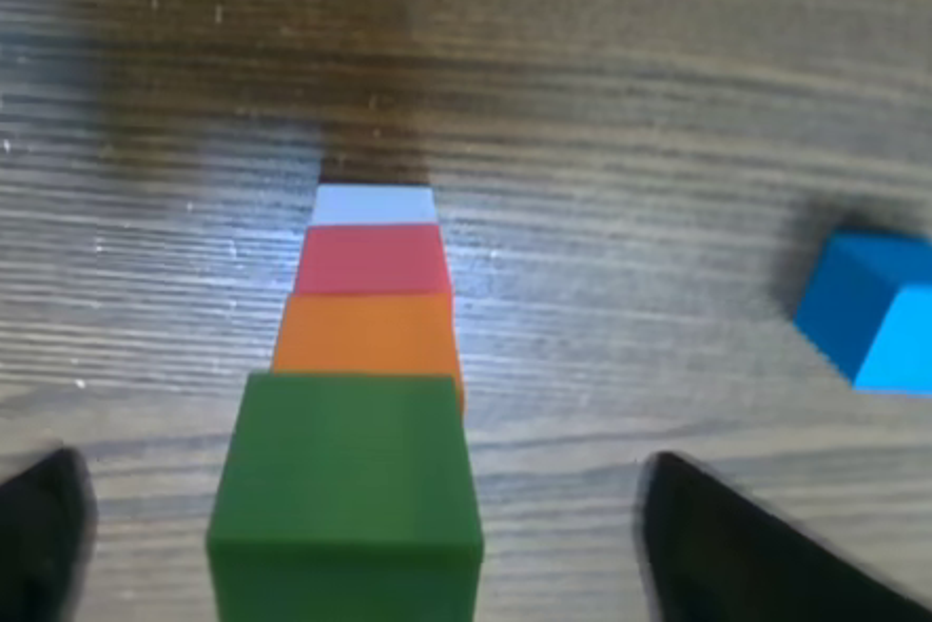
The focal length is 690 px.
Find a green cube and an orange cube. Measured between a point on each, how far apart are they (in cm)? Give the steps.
Green cube: at (346, 538), depth ≈ 6.3 cm
Orange cube: at (351, 334), depth ≈ 10.0 cm
Offset across the image ≈ 1.6 cm
Depth offset = 10.0 - 6.3 = 3.7 cm
Straight-line distance = √(offset across the image² + depth offset²) = √(1.6² + 3.7²) = 4.0 cm
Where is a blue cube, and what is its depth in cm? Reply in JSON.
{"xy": [903, 313], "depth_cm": 14.2}
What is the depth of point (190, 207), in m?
0.16
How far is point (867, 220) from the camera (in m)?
0.16
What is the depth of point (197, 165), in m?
0.16
